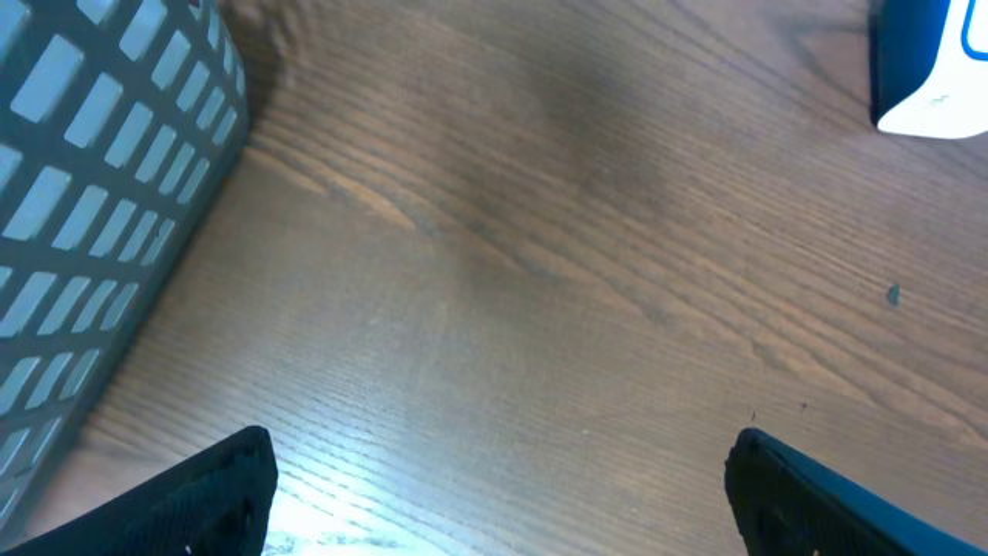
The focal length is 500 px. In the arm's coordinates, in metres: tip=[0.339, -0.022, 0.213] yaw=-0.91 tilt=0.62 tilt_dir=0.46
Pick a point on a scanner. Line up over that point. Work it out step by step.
Scanner: pixel (934, 70)
Spot straight below the gripper: (443, 386)
Error right in the picture ~ 0.307 m
Error up in the picture ~ 0.206 m
Picture right, in the arm's axes = (cos(yaw), sin(yaw)) = (cos(-0.91), sin(-0.91)) = (0.614, -0.790)
Picture up, in the arm's axes = (-sin(yaw), cos(yaw)) = (0.790, 0.614)
Move = error right * picture right + error up * picture up = 0.307 * (0.614, -0.790) + 0.206 * (0.790, 0.614) = (0.351, -0.116) m
Goal = tip + move = (0.339, -0.022) + (0.351, -0.116) = (0.690, -0.138) m
Distance to move = sqrt(0.351**2 + (-0.116)**2) = 0.370 m
Lined up before moving (within 0.02 m)? 0.370 >= 0.02, so no
